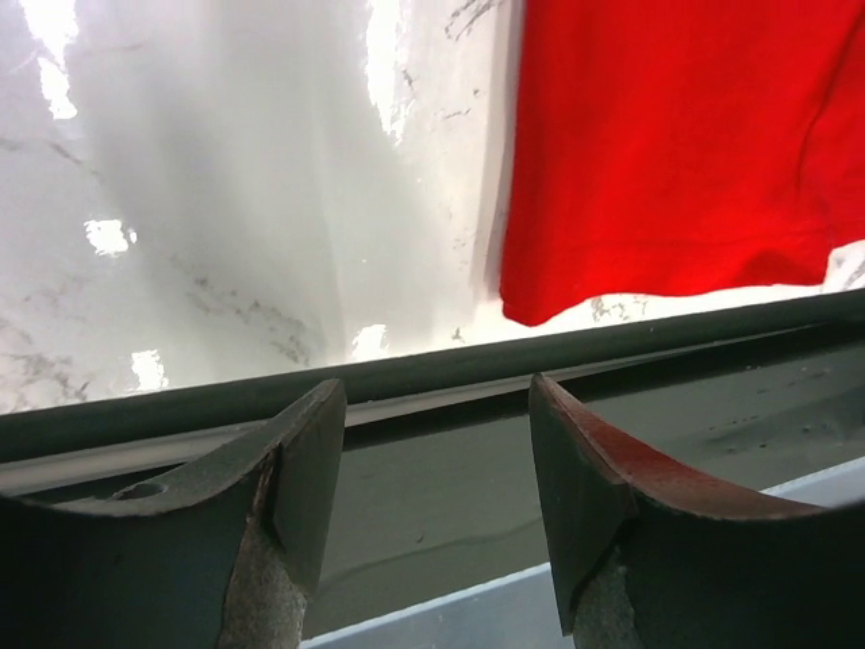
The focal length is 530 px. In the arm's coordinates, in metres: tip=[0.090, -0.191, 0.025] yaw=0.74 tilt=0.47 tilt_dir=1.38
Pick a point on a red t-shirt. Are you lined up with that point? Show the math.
Red t-shirt: at (689, 162)
Spot straight below the gripper: (410, 352)
Error right in the image ≈ 0.086 m
Error up in the image ≈ 0.051 m
Image right, in the arm's axes = (cos(yaw), sin(yaw)) = (cos(0.74), sin(0.74)) = (0.738, 0.674)
Image up, in the arm's axes = (-sin(yaw), cos(yaw)) = (-0.674, 0.738)
Move = error right × image right + error up × image up = 0.086 × (0.738, 0.674) + 0.051 × (-0.674, 0.738) = (0.029, 0.096) m
Target = tip + move = (0.090, -0.191) + (0.029, 0.096) = (0.119, -0.095) m
Distance to move = √(0.029² + 0.096²) = 0.100 m
Lined up (within 0.02 m)? 0.100 ≥ 0.02, so no
